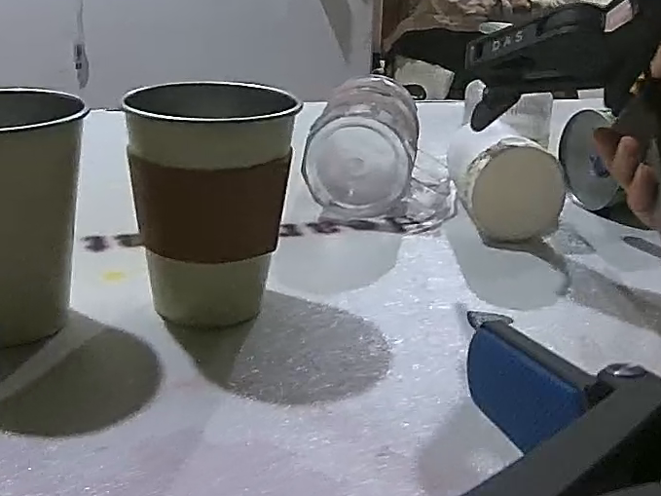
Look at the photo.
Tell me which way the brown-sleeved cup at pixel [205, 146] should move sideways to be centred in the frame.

Right

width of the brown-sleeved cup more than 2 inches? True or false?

True

